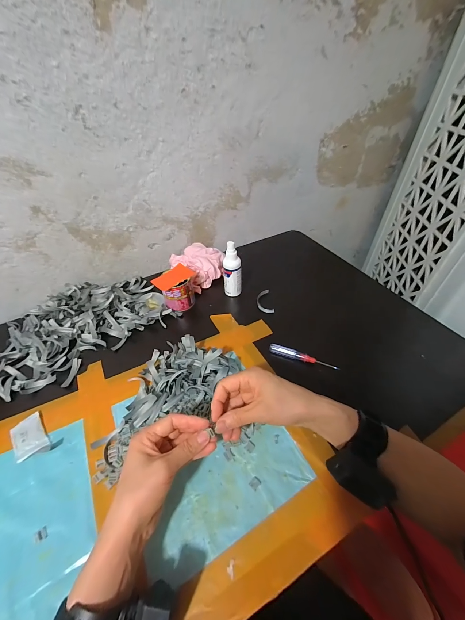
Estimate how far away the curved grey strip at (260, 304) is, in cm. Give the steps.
Edge pixels: (263, 290), (270, 314)
True span across the view ≈ 5.7 cm
Span in pixels = √((270 − 263)² + (314 − 290)²) = 25 px
Focal length ≈ 250 px
Depth = focal length × true span / span in pixels = 250 × 5.7 / 25 = 57.0 cm
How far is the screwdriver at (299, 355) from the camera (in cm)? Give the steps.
Edge pixels: (269, 347), (338, 368)
True span across the view ≈ 13.1 cm
Span in pixels = √((338 − 269)² + (368 − 347)²) = 72 px
Depth = focal length × true span / span in pixels = 250 × 13.1 / 72 = 45.5 cm
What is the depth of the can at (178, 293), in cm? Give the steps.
Edge pixels: (166, 305), (193, 291)
True span across the view ≈ 6.8 cm
Span in pixels = √((193 − 166)² + (305 − 291)²) = 30 px
Depth = focal length × true span / span in pixels = 250 × 6.8 / 30 = 56.7 cm
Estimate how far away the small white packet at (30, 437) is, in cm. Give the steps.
Edge pixels: (33, 413), (48, 449)
True span across the view ≈ 5.8 cm
Span in pixels = √((48 − 33)² + (449 − 413)²) = 39 px
Depth = focal length × true span / span in pixels = 250 × 5.8 / 39 = 37.2 cm
